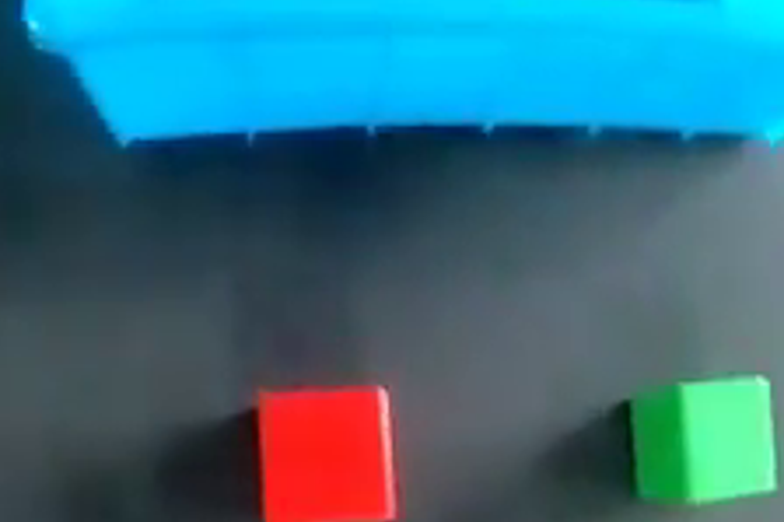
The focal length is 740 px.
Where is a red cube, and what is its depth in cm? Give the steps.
Location: (330, 460)
Edge pixels: (255, 461), (392, 454)
Span in pixels = √((392 − 255)² + (461 − 454)²) = 137 px
Actual span ≈ 3.1 cm
Distance = focal length × actual span / span in pixels = 740 × 3.1 / 137 = 16.7 cm
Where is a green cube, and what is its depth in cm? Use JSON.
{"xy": [705, 439], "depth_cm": 16.2}
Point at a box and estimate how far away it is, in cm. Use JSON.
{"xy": [442, 78], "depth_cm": 17.6}
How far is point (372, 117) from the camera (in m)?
0.200
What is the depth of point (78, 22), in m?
0.140
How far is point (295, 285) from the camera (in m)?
0.200
